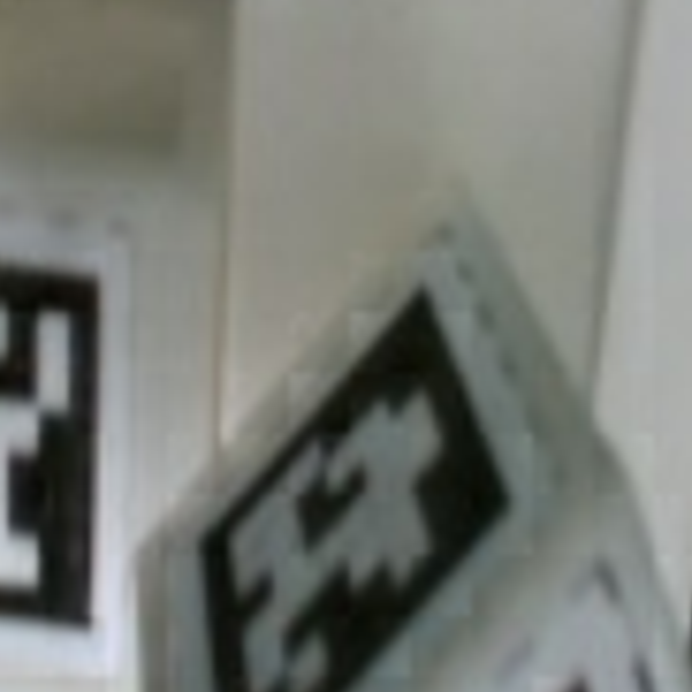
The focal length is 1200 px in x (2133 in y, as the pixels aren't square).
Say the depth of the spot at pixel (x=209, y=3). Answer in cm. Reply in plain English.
Its depth is about 19.1 centimeters.
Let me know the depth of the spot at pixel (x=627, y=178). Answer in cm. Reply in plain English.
Estimated at 17.1 centimeters.
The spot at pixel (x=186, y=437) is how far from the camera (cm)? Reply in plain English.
Its depth is about 10.1 centimeters.
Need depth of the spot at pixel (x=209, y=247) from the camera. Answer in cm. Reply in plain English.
About 9.7 centimeters from the camera.
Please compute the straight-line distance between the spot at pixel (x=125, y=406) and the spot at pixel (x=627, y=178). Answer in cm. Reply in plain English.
approx 9.3 centimeters
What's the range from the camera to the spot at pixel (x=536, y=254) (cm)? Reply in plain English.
Roughly 9.7 centimeters from the viewpoint.
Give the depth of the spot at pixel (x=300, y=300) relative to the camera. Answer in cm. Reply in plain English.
It's about 9.8 centimeters away.
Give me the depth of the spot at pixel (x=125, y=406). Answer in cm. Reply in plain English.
The camera is 10.1 centimeters from the spot at pixel (x=125, y=406).
